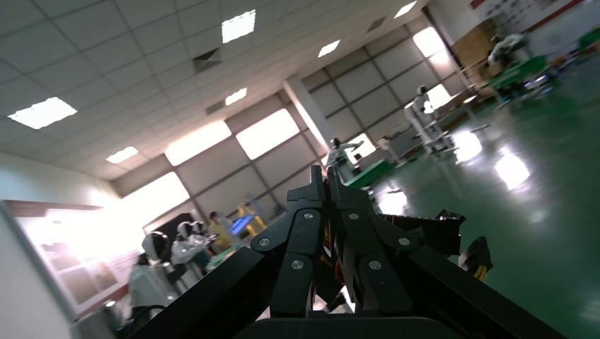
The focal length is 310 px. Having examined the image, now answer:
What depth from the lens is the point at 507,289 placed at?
2.09m

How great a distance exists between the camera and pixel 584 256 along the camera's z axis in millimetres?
1937
